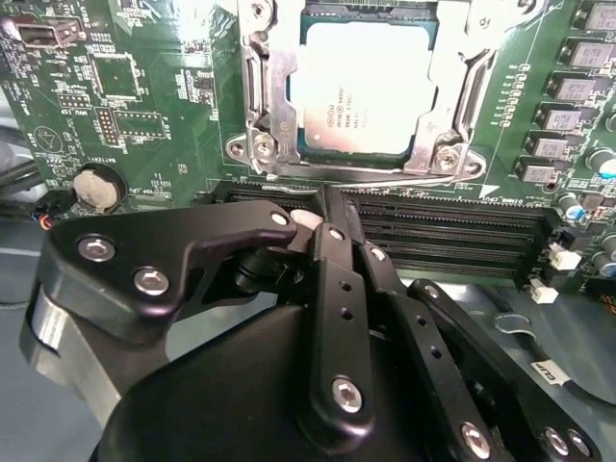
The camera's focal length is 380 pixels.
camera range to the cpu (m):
0.130
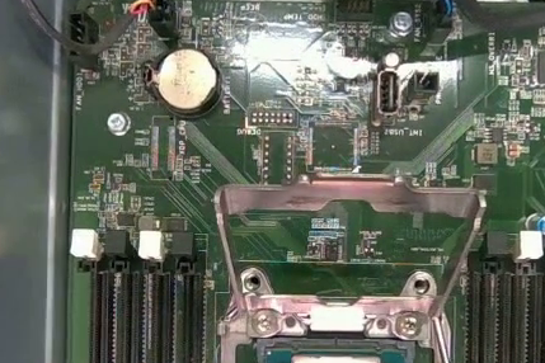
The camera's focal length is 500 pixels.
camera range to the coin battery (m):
0.164
